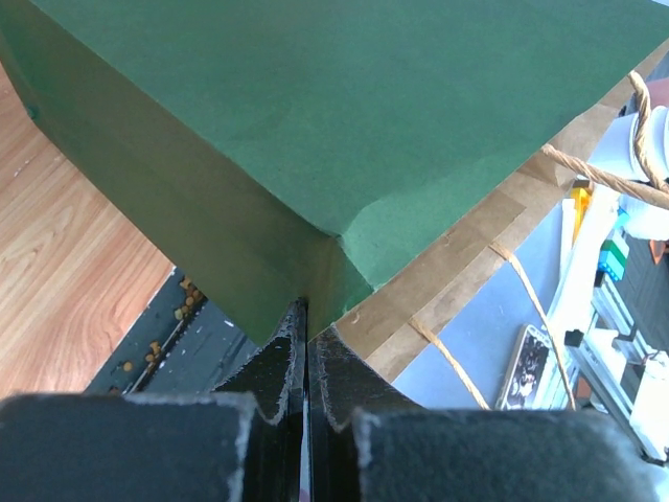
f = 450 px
- Give me the range from the camera to the spot at (318,357). Measure in cm. No need to be exact. Number only.
= 9
- Give me the range from the camera to the spot at (120,107). Measure in cm. No need to be exact. Number only.
= 15
- Give me the range from the camera to the spot at (163,385). Measure in cm. No need to be exact. Number only.
= 33
- Give me the range from the camera to the spot at (446,401). Measure in cm. No need to be exact. Number only.
= 54
- Give me the range from the camera to the spot at (129,86). Measure in cm. No need to be exact. Number only.
= 13
- Give me the range from the camera to the spot at (528,315). Measure in cm. No need to be exact. Number only.
= 64
- Camera distance of the spot at (172,21) (cm)? No need to be exact. Number only.
= 14
